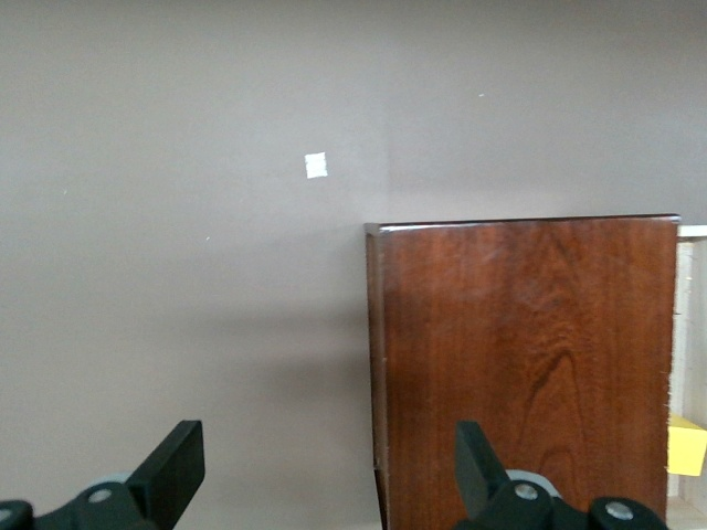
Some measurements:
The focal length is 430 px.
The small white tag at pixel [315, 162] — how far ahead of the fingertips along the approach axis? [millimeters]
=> 392
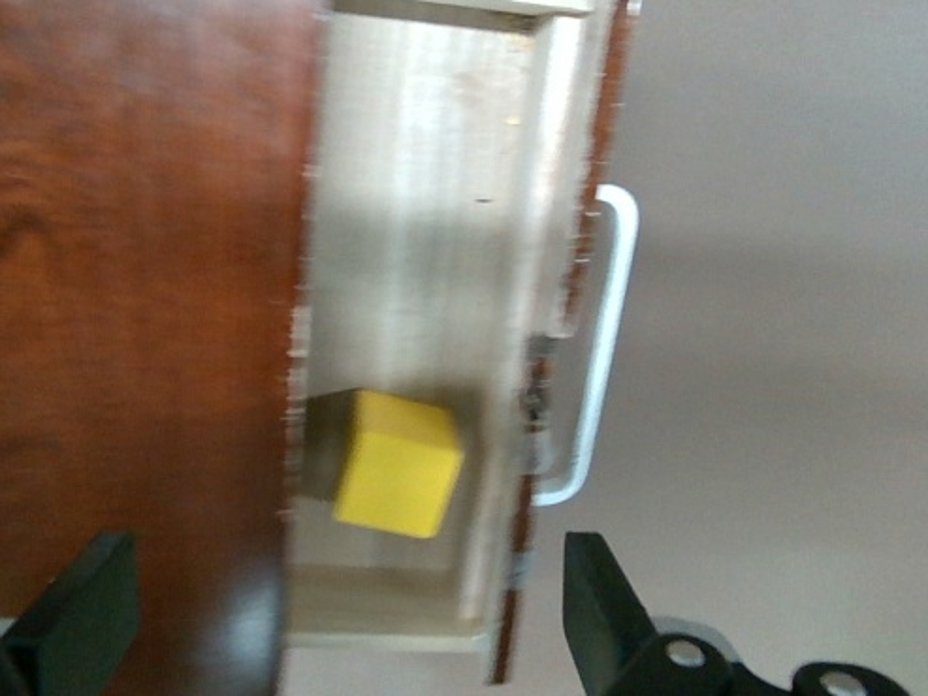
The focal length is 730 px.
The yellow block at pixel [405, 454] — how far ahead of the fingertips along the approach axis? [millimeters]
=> 168
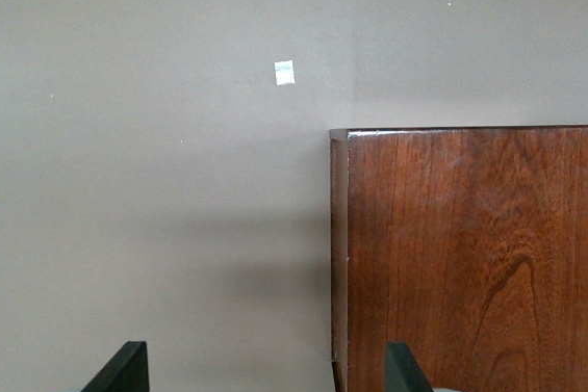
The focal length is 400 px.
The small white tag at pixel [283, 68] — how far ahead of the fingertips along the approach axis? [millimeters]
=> 382
